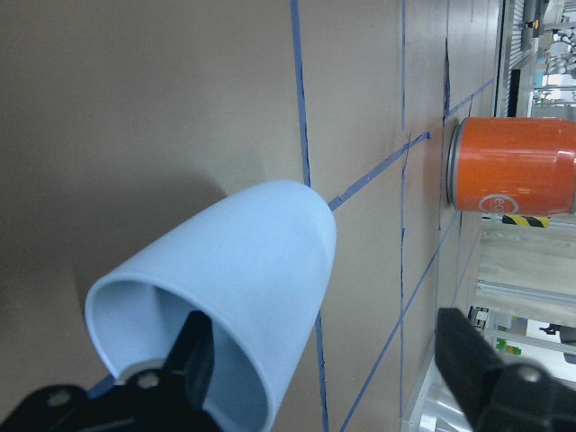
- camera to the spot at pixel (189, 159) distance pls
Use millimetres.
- 202 mm.
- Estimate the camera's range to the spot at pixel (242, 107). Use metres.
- 0.232 m.
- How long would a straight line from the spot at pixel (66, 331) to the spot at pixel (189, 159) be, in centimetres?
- 9.0 cm.
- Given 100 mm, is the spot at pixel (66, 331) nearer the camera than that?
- No.
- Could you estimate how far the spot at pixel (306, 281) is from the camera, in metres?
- 0.172 m.
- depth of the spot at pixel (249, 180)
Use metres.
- 0.245 m.
